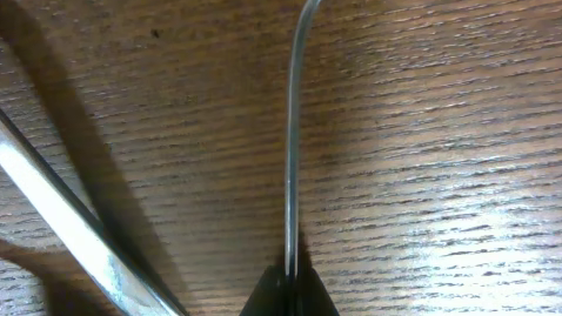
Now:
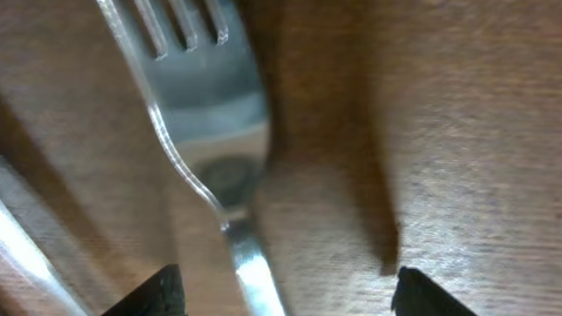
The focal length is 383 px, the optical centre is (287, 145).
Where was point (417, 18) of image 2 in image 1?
out of view
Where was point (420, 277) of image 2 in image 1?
on the gripper
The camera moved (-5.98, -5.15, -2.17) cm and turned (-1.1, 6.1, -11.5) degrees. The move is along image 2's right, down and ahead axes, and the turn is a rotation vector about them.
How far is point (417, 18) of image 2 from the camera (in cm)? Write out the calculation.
Match in image 1: out of view, so can't triangulate
Depth ≈ 8.2 cm
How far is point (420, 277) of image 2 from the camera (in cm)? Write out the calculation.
Match in image 1: it moves with the camera, so can't triangulate
Depth ≈ 8.4 cm
